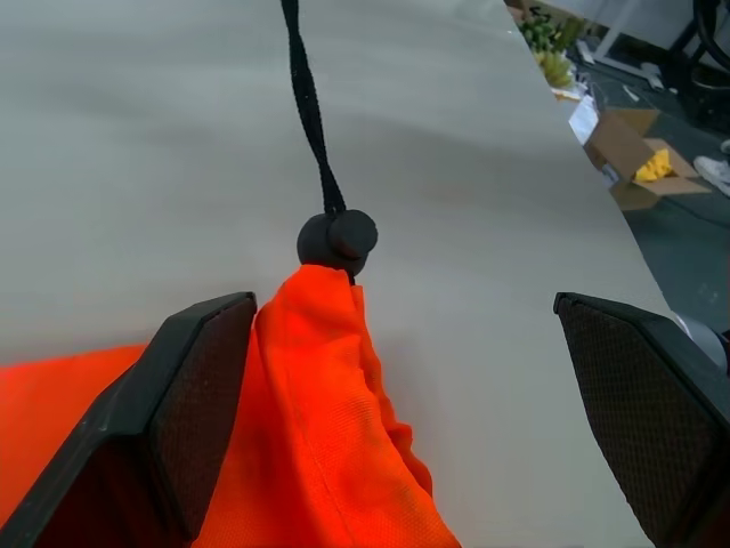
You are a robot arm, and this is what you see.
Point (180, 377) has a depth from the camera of 2.6 in.
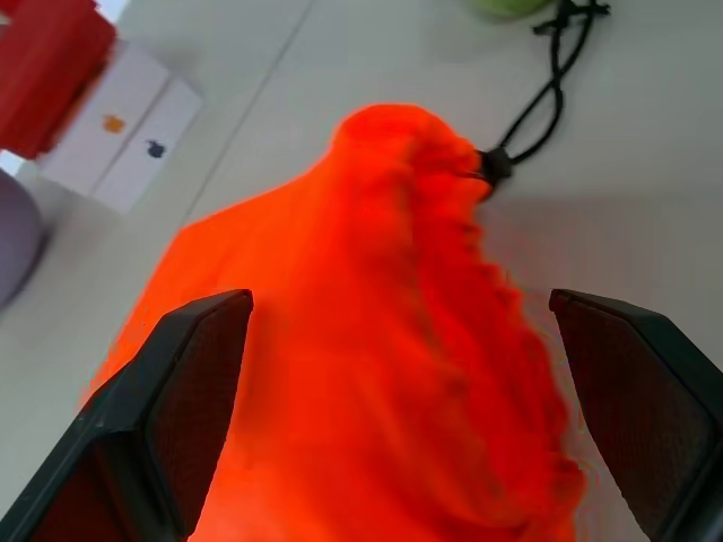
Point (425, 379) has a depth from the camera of 3.4 in.
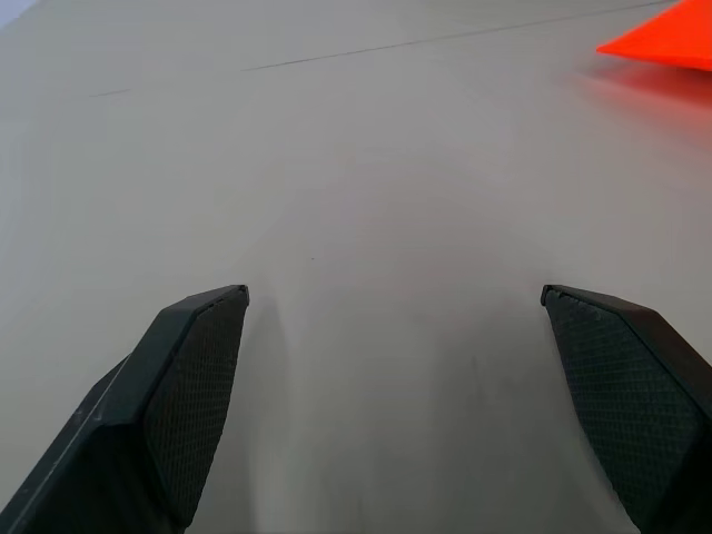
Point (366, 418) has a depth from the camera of 3.8 in.
